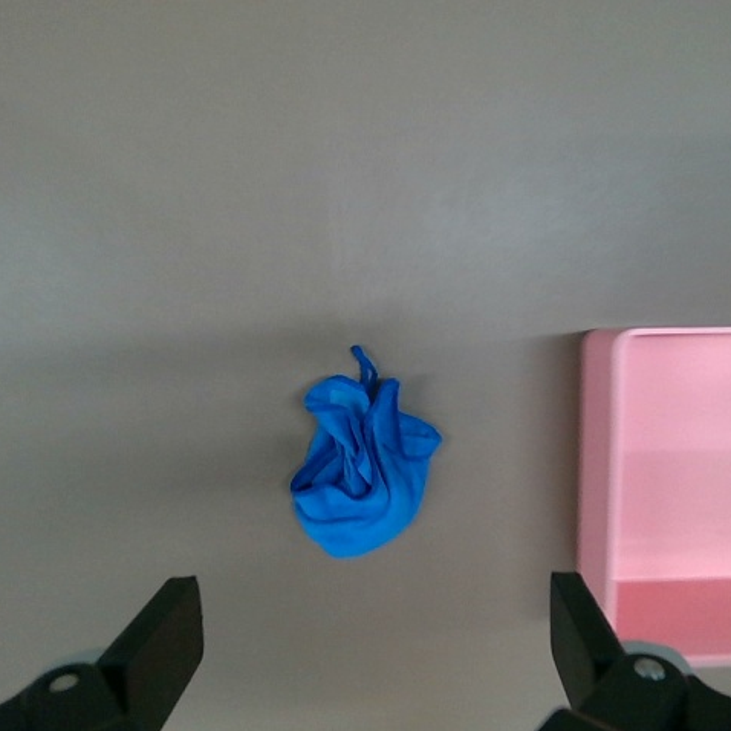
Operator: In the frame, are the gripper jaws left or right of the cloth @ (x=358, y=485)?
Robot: Right
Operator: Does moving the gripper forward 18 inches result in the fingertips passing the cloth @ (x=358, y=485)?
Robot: Yes
